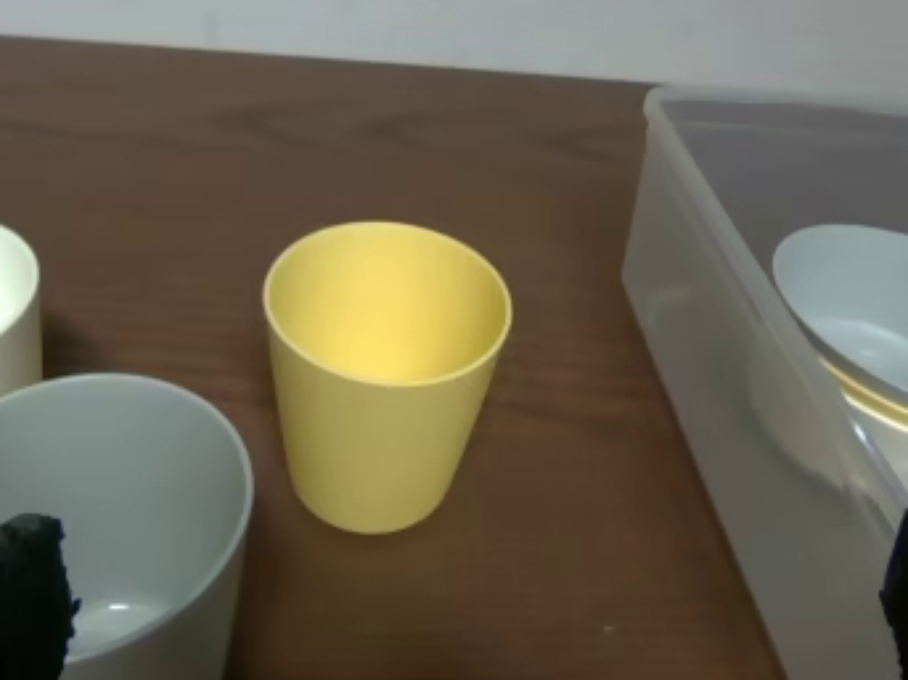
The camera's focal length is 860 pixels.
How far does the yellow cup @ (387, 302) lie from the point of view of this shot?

30.2 centimetres

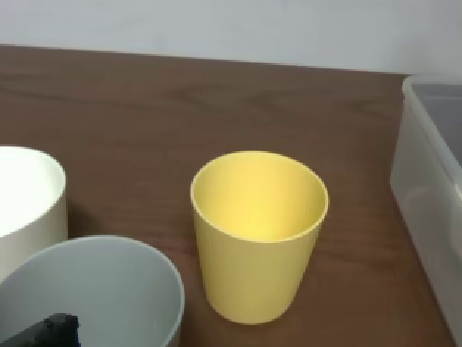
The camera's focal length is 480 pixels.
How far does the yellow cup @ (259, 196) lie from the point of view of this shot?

30.2 centimetres

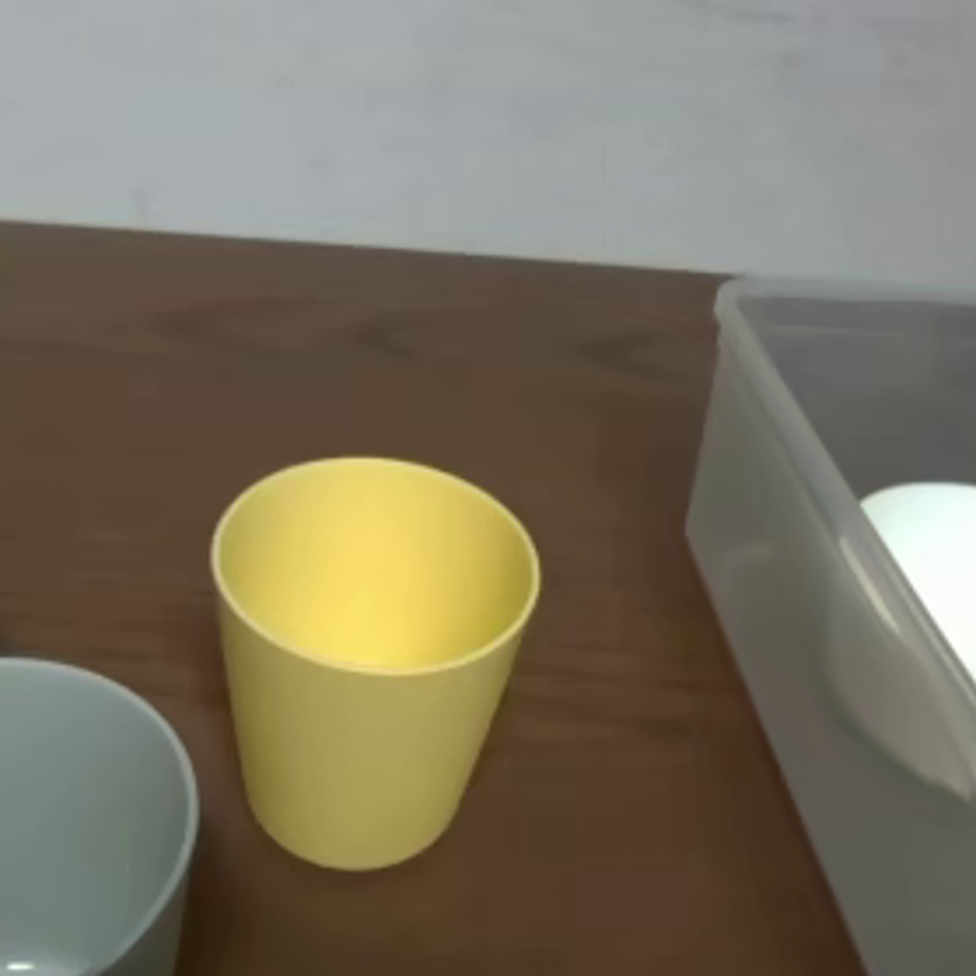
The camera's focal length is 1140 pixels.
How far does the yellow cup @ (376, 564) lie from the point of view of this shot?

30.2 centimetres

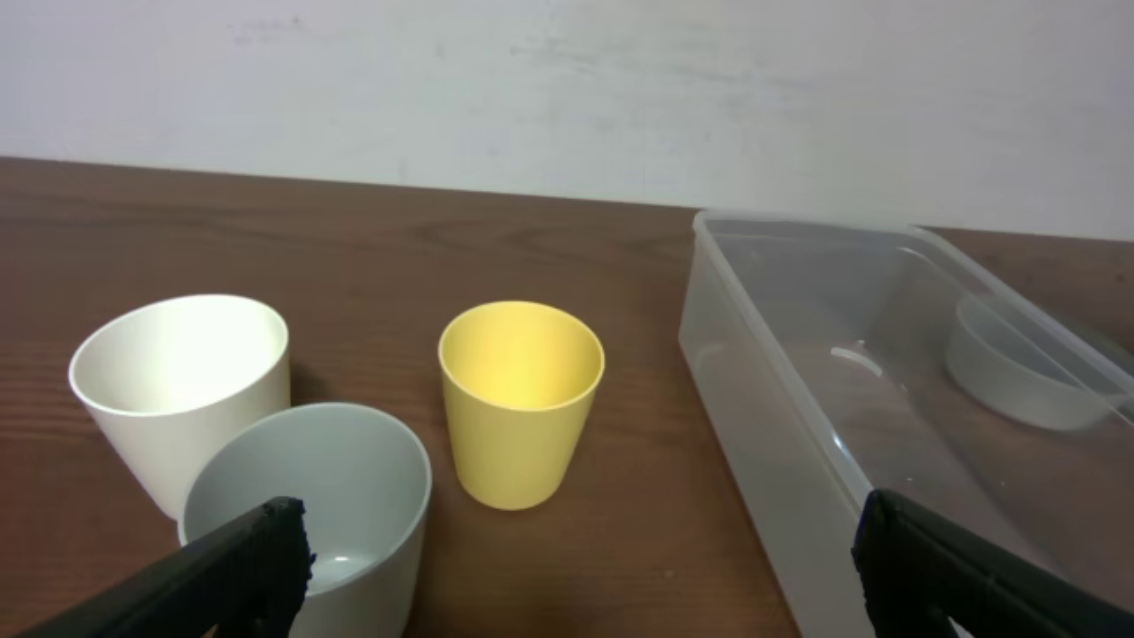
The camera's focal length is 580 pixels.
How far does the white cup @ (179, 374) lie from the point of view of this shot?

26.7 centimetres

